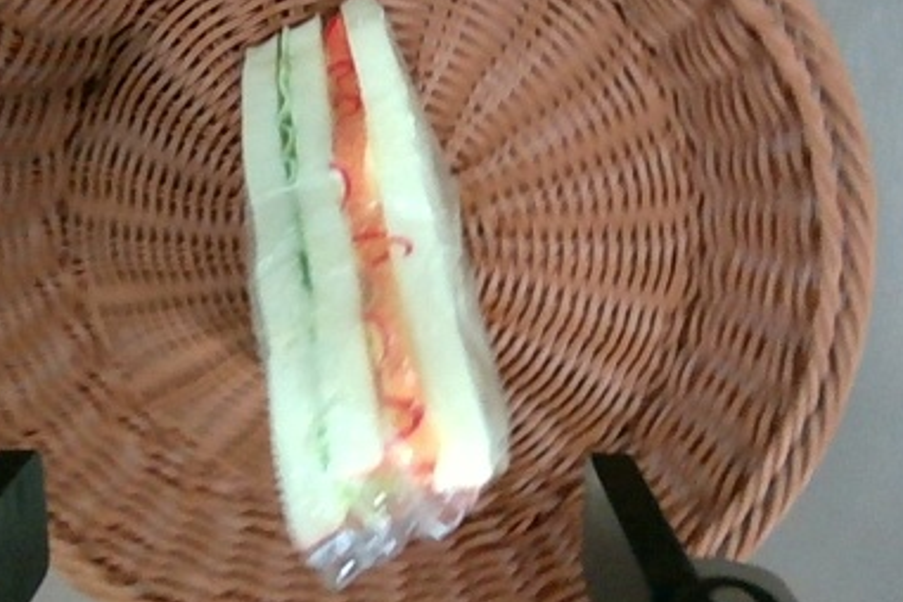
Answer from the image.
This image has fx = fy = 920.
As viewed by the camera, the gripper fingers sit, relative to the round reddish-brown wicker basket located at (x=667, y=67), on the left.
In this photo, the way the round reddish-brown wicker basket located at (x=667, y=67) must go, left or right, to reach the sandwich located at (x=359, y=295) is left.
The vertical direction in the picture that takes the round reddish-brown wicker basket located at (x=667, y=67) to the sandwich located at (x=359, y=295) is down.
